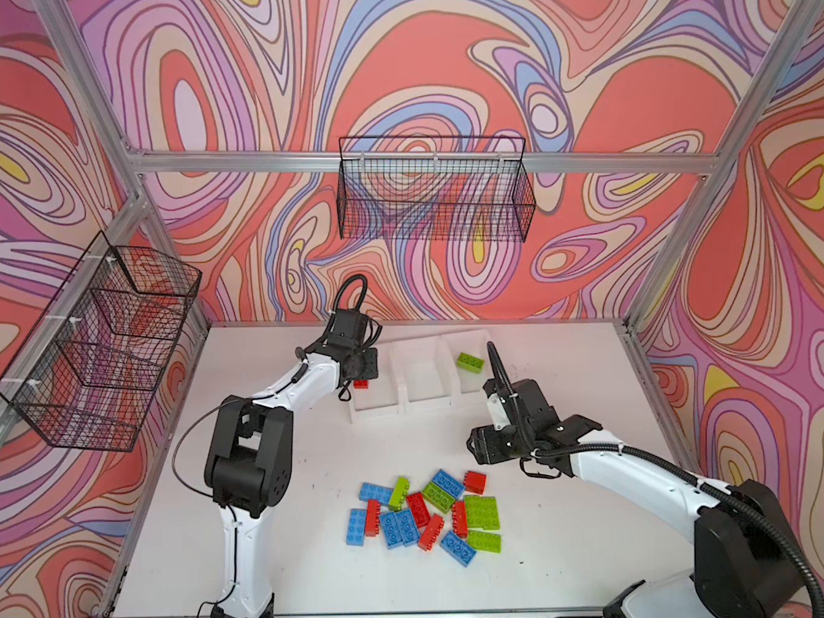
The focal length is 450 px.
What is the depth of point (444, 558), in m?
0.838
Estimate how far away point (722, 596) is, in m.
0.455
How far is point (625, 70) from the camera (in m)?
0.826
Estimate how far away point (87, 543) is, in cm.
80.5
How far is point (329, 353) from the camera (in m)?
0.744
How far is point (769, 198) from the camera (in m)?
0.822
